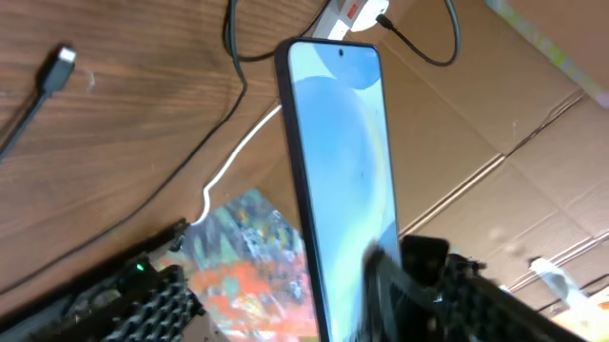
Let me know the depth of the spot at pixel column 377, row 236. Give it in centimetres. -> about 16.7 centimetres
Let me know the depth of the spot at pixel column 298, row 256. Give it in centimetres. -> about 107.9 centimetres
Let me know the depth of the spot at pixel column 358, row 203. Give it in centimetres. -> about 15.2 centimetres
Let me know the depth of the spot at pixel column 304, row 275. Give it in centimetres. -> about 109.3 centimetres
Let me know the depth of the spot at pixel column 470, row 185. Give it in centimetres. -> about 83.8 centimetres
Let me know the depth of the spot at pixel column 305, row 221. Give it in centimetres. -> about 12.7 centimetres
